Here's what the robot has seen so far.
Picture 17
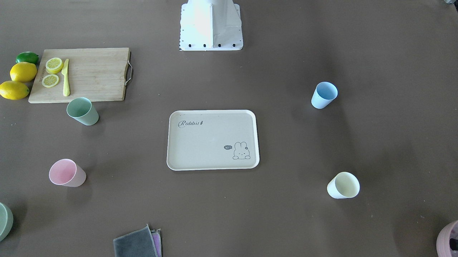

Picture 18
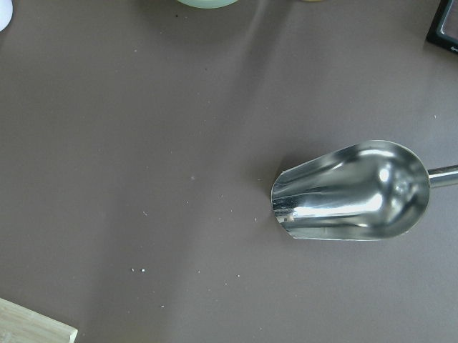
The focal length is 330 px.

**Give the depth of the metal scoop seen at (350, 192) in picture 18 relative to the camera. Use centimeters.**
32.6 centimeters

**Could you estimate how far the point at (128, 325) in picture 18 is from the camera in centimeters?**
35.3 centimeters

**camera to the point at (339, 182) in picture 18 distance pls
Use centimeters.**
32.8 centimeters

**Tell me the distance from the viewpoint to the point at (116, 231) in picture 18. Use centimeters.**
35.3 centimeters

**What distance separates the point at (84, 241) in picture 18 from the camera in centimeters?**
35.2 centimeters

